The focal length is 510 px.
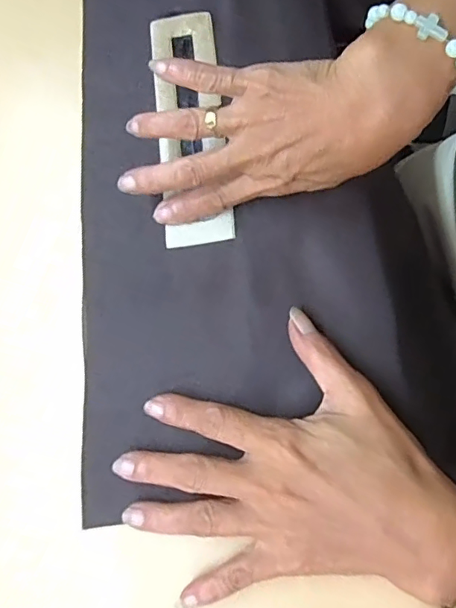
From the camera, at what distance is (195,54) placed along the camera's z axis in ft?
1.041

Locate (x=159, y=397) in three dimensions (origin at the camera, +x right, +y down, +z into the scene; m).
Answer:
(-0.034, 0.047, 0.286)

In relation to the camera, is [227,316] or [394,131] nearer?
[394,131]

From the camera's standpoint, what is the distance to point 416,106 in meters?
0.215

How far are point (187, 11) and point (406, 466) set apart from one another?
303 millimetres

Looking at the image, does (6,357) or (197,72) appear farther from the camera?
(6,357)

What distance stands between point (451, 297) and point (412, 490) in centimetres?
21.6

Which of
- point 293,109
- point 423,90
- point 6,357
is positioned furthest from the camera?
point 6,357

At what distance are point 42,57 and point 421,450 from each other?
0.348 m

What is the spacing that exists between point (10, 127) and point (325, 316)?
26.0 cm

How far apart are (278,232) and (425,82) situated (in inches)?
4.63

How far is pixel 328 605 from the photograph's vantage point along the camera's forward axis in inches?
11.83

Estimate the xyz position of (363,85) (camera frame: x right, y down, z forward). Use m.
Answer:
(0.062, -0.100, 0.214)

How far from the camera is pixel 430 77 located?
20.8 cm

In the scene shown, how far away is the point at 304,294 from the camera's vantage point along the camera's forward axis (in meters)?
0.288

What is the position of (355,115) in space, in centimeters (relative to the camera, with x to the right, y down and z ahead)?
(6.0, -8.8, 22.1)

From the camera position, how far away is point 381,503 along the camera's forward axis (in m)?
0.232

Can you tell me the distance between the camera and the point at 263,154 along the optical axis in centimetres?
25.2

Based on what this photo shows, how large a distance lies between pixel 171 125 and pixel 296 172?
0.239 feet

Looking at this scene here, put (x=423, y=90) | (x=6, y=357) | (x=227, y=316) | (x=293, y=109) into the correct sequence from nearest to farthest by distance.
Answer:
1. (x=423, y=90)
2. (x=293, y=109)
3. (x=227, y=316)
4. (x=6, y=357)

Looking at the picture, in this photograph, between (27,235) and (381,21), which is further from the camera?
(27,235)

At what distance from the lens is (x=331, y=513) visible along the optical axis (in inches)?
9.41

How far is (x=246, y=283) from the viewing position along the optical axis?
0.291 meters
